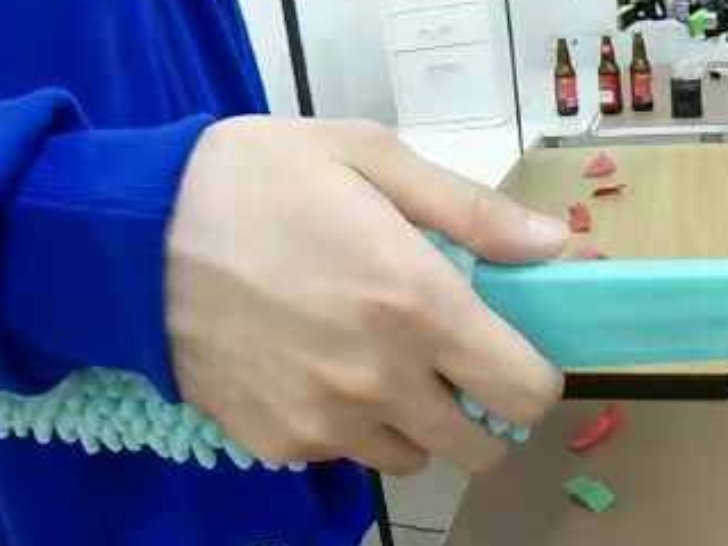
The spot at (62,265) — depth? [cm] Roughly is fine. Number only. 21
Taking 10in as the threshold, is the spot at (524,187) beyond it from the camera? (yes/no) Yes.
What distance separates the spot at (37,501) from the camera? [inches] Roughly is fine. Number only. 19
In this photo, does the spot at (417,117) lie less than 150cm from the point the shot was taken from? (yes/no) No.
